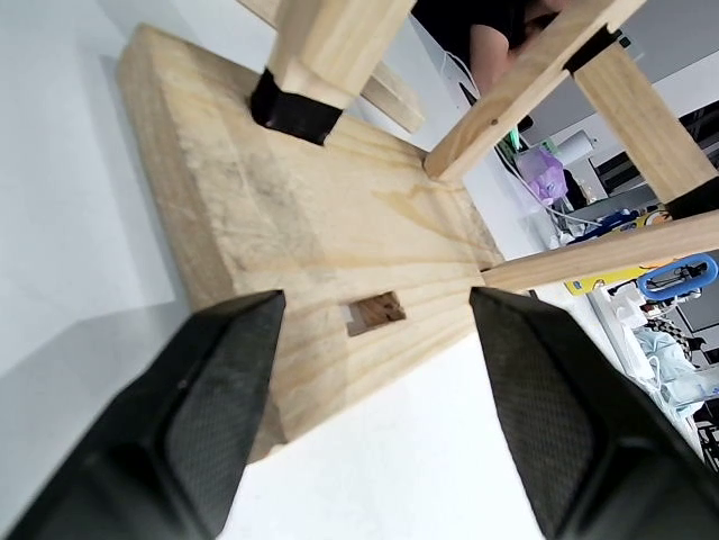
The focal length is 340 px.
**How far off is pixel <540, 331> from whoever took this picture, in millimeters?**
~68 millimeters

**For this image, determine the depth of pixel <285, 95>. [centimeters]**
~12.6 centimeters

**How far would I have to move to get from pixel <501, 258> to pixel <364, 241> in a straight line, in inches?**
~6.3 inches

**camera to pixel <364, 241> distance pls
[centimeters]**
~14.5 centimeters

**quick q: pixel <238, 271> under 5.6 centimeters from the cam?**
No

